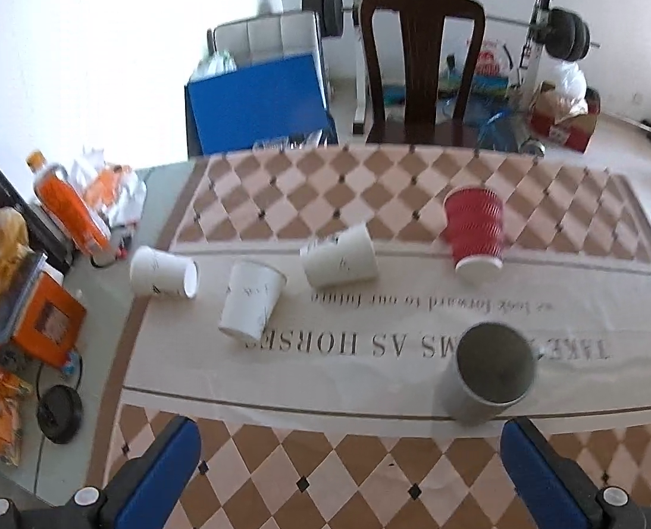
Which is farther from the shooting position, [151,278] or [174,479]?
[151,278]

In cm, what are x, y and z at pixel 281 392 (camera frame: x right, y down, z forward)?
(-5.4, 15.1, 41.6)

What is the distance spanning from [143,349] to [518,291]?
539 mm

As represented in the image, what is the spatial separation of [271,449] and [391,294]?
0.249 meters

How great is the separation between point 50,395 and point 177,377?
23.5 centimetres

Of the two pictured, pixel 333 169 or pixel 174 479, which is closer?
pixel 174 479

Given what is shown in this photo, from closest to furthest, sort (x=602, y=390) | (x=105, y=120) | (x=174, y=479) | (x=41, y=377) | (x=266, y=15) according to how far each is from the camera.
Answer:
(x=174, y=479)
(x=602, y=390)
(x=41, y=377)
(x=105, y=120)
(x=266, y=15)

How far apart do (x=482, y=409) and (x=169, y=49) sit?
4.052 ft

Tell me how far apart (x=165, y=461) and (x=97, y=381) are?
1.602 feet

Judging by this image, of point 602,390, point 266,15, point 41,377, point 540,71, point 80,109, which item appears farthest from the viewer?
point 540,71

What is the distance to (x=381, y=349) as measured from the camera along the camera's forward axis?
43.4cm

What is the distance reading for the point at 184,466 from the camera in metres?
0.094

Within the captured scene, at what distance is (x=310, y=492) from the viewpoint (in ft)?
1.117

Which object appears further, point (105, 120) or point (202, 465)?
point (105, 120)

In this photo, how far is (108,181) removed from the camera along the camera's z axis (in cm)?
66.8

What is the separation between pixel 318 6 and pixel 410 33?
765mm

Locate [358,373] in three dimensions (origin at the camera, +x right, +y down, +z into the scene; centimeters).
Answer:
(3.9, 12.9, 41.9)

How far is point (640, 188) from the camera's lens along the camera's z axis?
1.558 metres

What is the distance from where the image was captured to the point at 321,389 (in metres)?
0.412

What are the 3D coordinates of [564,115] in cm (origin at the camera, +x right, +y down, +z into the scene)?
(133.5, -91.4, 165.3)

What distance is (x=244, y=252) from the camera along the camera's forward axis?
556mm

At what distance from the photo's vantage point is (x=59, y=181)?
47.7 cm

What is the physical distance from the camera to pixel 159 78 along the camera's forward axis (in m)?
0.930
